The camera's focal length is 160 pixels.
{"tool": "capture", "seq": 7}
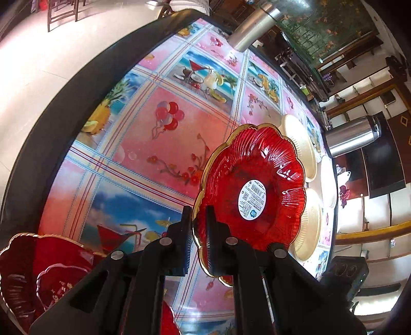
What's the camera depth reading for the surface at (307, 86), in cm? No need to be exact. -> 147 centimetres
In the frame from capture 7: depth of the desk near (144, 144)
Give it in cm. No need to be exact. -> 18 centimetres
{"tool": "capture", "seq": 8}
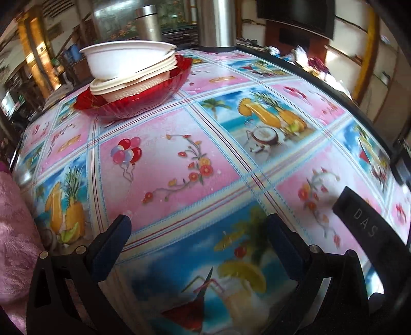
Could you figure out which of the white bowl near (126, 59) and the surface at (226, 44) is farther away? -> the surface at (226, 44)
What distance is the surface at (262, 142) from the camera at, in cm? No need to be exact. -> 16 centimetres
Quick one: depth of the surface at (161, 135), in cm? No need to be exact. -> 18 centimetres
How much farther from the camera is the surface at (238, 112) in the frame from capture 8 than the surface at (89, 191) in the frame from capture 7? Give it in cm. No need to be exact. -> 5 centimetres
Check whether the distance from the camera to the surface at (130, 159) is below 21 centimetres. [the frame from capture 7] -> yes
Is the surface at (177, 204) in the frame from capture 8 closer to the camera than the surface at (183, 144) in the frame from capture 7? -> yes
